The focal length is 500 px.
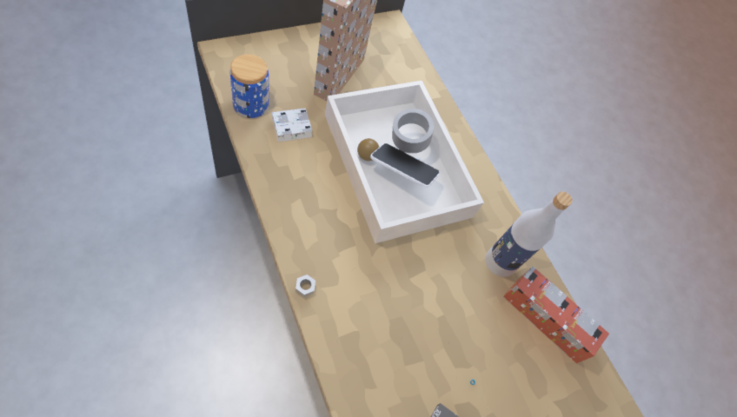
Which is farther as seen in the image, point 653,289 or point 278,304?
point 653,289

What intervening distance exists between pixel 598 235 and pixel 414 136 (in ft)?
3.936

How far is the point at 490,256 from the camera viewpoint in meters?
1.157

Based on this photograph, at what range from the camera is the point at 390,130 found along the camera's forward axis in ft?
4.333

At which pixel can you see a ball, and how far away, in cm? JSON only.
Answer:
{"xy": [367, 148], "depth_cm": 121.7}

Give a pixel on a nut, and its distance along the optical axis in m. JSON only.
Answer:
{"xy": [305, 280], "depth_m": 1.074}

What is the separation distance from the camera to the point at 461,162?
121.8 centimetres

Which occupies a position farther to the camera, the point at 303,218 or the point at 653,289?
the point at 653,289

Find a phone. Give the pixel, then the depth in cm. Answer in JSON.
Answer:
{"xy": [405, 165], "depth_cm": 119.6}

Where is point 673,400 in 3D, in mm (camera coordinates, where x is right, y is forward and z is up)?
(1105, 1826, -693)

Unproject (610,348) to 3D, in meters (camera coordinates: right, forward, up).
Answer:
(0.902, 1.881, -0.523)

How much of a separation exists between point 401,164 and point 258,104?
1.236 feet

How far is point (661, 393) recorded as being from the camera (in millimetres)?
1829

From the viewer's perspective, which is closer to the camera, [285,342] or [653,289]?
[285,342]

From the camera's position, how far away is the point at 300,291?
105.3 centimetres

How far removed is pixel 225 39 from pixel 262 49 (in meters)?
0.105

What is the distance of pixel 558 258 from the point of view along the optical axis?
2033mm

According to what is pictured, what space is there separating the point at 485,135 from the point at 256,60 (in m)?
1.353

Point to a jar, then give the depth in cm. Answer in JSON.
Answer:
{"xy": [249, 85], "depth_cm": 116.5}

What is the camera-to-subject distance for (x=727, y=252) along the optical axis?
2.192 meters

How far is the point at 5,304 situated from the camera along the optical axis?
63.26 inches
